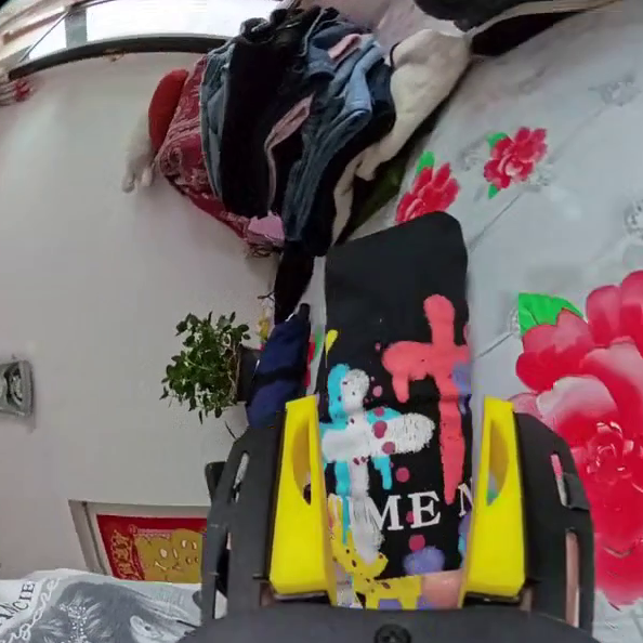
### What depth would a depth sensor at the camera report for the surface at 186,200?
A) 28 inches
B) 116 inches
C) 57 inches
C

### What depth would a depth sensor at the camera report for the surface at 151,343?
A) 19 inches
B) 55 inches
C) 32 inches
B

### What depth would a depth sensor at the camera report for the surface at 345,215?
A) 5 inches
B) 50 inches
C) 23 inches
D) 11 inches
C

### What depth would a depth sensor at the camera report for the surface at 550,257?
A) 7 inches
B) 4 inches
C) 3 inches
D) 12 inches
A

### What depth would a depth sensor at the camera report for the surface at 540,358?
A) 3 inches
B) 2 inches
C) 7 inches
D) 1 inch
C

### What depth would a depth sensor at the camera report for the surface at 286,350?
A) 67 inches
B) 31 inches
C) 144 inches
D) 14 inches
B

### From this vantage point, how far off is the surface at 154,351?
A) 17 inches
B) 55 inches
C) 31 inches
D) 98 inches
B

